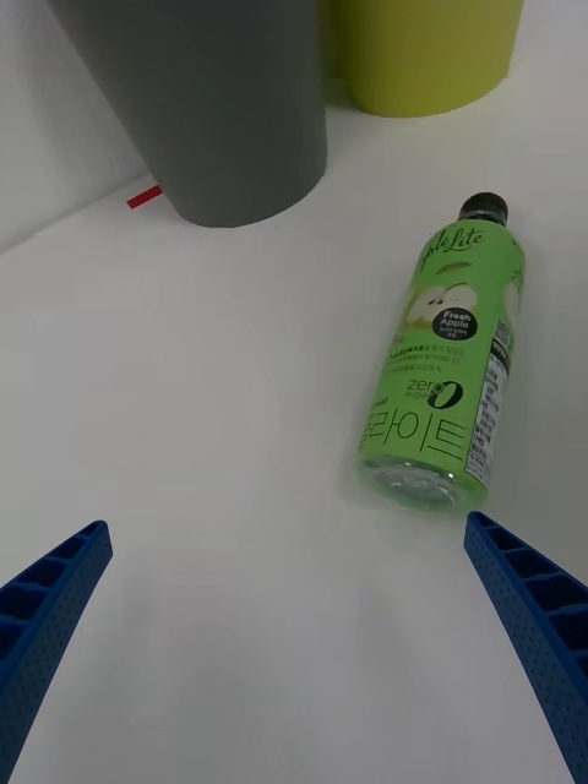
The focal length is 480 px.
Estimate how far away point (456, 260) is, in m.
0.257
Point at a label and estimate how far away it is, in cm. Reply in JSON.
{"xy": [444, 357], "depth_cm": 22.6}
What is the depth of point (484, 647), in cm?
21.4
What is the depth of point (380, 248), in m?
0.365
